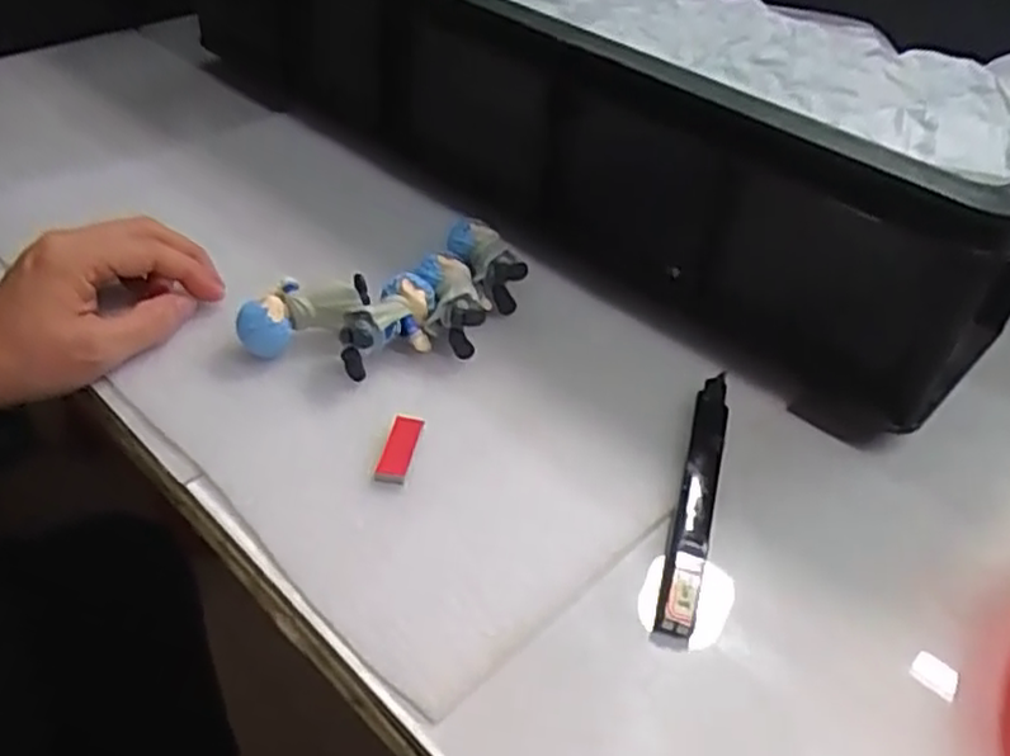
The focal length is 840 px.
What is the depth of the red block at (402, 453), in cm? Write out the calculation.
Edge pixels: (411, 416), (386, 482)
True span parallel to the image plane ≈ 3.0 cm
Span in pixels = √((411 − 386)² + (482 − 416)²) = 71 px
Depth = focal length × true span / span in pixels = 840 × 3.0 / 71 = 35.5 cm
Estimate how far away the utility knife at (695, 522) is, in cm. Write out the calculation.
Edge pixels: (719, 373), (672, 638)
True span parallel to the image plane ≈ 11.3 cm
Span in pixels = √((719 − 672)² + (638 − 373)²) = 269 px
Depth = focal length × true span / span in pixels = 840 × 11.3 / 269 = 35.3 cm
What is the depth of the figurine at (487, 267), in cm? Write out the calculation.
Edge pixels: (450, 230), (516, 306)
True span parallel to the image plane ≈ 5.4 cm
Span in pixels = √((516 − 450)² + (306 − 230)²) = 101 px
Depth = focal length × true span / span in pixels = 840 × 5.4 / 101 = 44.9 cm
